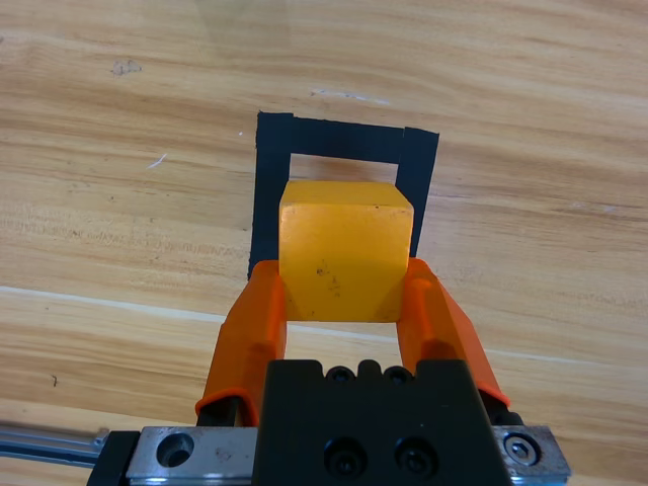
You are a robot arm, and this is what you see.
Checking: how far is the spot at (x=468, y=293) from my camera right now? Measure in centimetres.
25 centimetres
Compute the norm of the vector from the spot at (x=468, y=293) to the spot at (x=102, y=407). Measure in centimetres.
27 centimetres
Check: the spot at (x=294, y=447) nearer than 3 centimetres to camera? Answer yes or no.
No
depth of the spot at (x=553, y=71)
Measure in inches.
8 inches
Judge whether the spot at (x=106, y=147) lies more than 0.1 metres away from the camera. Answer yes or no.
Yes
